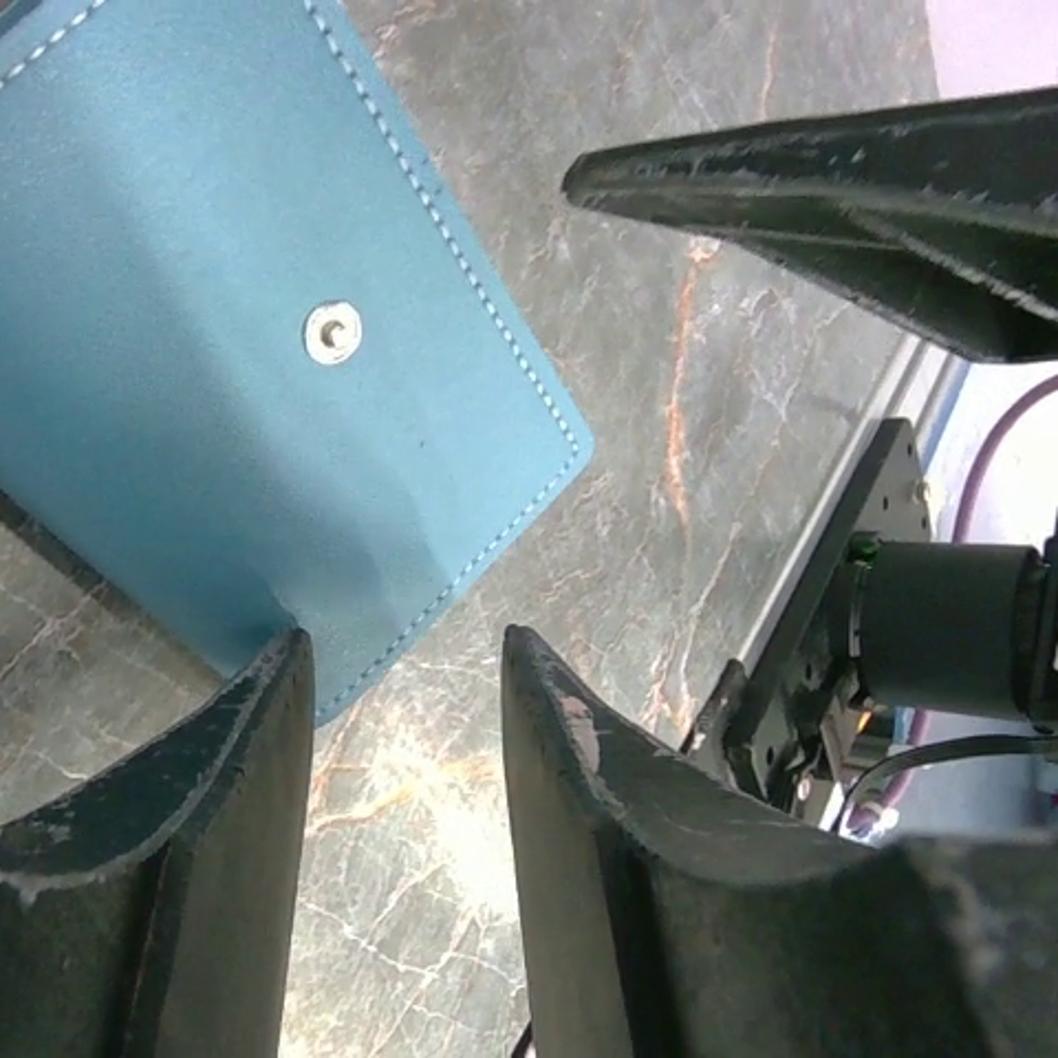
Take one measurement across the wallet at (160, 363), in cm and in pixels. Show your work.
Real span ≈ 7.3 cm
Edge pixels: (20, 504), (405, 119)
Span in pixels = √((405 - 20)² + (504 - 119)²) = 544 px
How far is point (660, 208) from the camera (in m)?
0.141
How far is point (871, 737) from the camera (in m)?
0.372
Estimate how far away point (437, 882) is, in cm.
20.6
